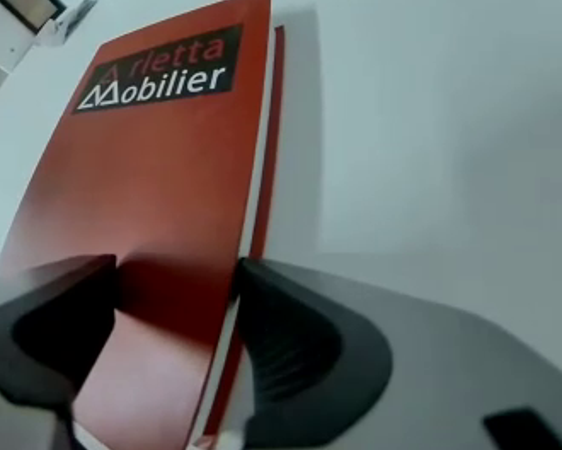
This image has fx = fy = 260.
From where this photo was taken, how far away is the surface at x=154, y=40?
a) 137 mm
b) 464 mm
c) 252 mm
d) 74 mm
a
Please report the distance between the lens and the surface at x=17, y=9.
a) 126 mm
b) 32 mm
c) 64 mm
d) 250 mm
d
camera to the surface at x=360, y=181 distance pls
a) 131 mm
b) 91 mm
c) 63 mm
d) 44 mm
a
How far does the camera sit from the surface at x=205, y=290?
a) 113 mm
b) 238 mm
a
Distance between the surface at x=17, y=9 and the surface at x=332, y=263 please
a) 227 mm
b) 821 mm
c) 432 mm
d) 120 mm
b
